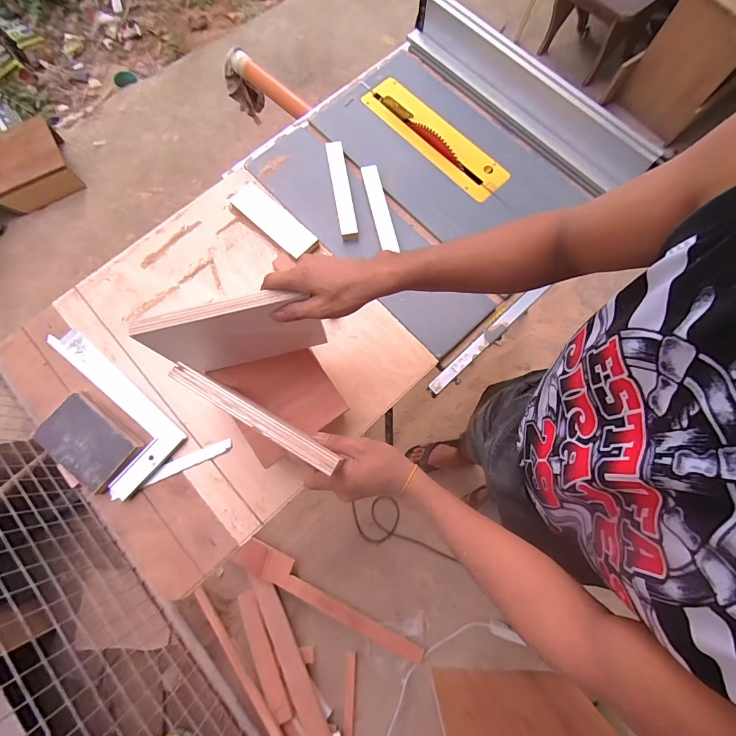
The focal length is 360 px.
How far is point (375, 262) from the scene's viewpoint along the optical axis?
405 millimetres

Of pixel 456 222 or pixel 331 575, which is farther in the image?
pixel 331 575

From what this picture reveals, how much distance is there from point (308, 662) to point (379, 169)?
1442 millimetres

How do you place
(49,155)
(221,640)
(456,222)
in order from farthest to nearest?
(49,155) > (221,640) > (456,222)

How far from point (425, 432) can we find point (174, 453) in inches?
38.55

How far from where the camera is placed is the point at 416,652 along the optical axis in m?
1.126

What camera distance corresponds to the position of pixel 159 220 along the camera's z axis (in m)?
1.650

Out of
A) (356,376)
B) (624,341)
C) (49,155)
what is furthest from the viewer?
(49,155)

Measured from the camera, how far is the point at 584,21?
177.5 cm

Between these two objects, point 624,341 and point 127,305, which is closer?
point 624,341

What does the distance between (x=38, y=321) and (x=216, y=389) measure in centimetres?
50.9

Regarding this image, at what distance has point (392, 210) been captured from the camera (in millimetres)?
712

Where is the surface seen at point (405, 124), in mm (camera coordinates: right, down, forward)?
(78, -503, 744)

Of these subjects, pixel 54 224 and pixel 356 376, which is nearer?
pixel 356 376

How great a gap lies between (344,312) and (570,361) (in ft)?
0.789

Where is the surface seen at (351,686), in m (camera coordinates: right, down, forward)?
(-0.051, 1.014, 1.144)

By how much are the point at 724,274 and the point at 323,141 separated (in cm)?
73.4

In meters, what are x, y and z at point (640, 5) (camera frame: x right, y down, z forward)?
(1.340, -1.780, 1.765)

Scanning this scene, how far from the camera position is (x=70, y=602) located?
0.907 metres

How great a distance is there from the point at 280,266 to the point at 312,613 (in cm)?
116.8

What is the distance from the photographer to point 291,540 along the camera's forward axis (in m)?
1.342

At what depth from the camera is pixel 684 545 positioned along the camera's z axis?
0.724ft

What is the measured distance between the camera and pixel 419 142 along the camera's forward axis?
73.9cm
